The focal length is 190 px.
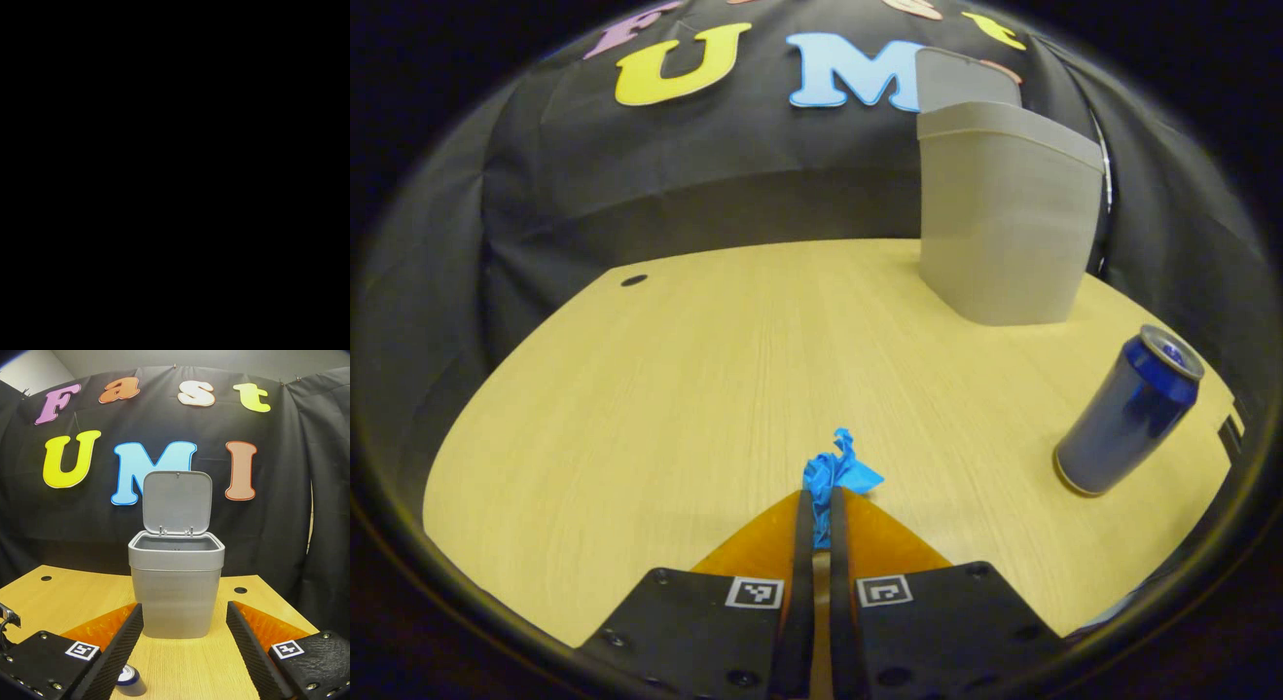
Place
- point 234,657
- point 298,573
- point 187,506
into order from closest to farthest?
point 234,657 < point 187,506 < point 298,573

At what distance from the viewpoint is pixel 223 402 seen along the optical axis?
675 mm

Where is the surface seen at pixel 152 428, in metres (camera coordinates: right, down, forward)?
(-0.101, -0.479, 0.683)

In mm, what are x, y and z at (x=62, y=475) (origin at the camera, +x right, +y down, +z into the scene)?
(-516, -257, 681)

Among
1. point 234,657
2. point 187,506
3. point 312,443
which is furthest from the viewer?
point 312,443

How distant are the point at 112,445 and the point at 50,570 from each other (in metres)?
0.749

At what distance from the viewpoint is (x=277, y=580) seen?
31.24 inches

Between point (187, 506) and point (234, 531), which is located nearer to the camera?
point (187, 506)

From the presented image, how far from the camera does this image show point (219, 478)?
2.389ft

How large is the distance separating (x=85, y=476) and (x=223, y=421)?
682mm

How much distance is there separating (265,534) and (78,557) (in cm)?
91.9

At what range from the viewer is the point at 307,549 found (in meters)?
0.695

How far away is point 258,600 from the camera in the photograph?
0.560 meters

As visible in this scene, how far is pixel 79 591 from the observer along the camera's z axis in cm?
58.6

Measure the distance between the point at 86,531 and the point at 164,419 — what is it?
66.7 cm

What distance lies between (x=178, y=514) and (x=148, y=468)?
31.0cm

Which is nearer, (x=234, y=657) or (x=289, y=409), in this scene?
(x=234, y=657)

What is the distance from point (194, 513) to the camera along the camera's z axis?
0.516 meters

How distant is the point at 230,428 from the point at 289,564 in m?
0.800

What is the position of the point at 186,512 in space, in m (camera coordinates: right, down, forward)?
(0.033, -0.040, 0.516)

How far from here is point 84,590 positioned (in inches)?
23.56

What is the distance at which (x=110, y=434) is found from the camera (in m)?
0.679

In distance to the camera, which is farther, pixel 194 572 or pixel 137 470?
pixel 137 470
